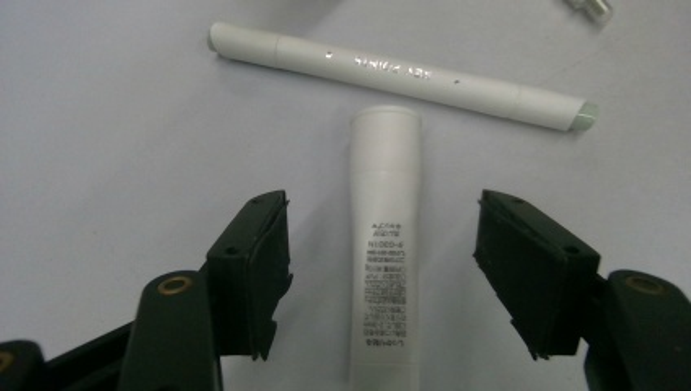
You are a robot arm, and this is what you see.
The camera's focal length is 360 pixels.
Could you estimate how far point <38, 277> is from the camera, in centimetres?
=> 12.4
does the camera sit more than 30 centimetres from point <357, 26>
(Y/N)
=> N
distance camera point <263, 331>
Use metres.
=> 0.073
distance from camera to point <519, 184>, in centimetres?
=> 13.1
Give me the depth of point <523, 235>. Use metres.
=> 0.078
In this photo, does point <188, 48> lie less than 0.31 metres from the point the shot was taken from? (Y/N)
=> Y
